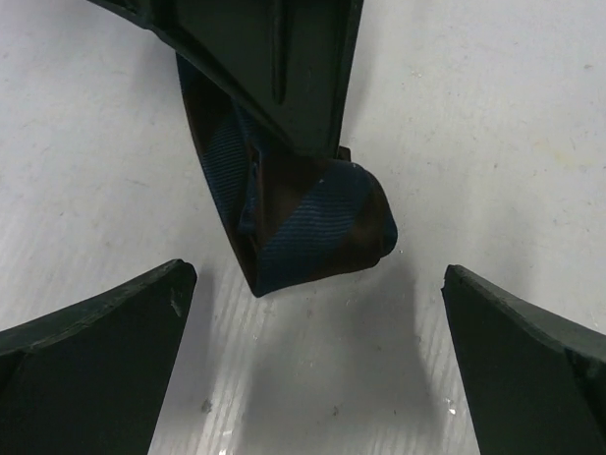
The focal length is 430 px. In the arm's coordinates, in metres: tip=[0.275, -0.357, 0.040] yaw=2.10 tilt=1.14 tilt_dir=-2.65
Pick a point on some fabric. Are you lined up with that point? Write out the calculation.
Fabric: pixel (297, 236)
Where the gripper would land if it went straight down: (316, 272)
Gap right in the image ≈ -0.006 m
Gap up in the image ≈ 0.011 m
Image right, in the arm's axes = (cos(yaw), sin(yaw)) = (cos(2.10), sin(2.10)) = (-0.505, 0.863)
Image up, in the arm's axes = (-sin(yaw), cos(yaw)) = (-0.863, -0.505)
Move = gap right * image right + gap up * image up = -0.006 * (-0.505, 0.863) + 0.011 * (-0.863, -0.505) = (-0.006, -0.011) m
Target = tip + move = (0.275, -0.357) + (-0.006, -0.011) = (0.269, -0.368) m
Distance to move = sqrt((-0.006)^2 + (-0.011)^2) = 0.013 m
Lined up (within 0.02 m)? 0.013 < 0.02, so yes
